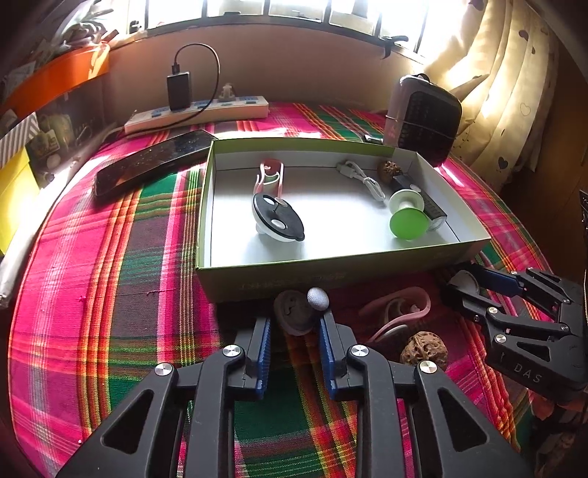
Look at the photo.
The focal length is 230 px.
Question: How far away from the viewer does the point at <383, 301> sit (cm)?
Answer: 12.5 centimeters.

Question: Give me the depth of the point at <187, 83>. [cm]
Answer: 26.6 centimeters.

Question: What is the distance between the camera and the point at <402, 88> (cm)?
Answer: 21.9 centimeters.

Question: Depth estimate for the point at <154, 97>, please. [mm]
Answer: 362 millimeters.

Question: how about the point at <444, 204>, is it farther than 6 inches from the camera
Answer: Yes.

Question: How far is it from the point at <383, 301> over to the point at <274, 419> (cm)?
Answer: 9.0 centimeters.

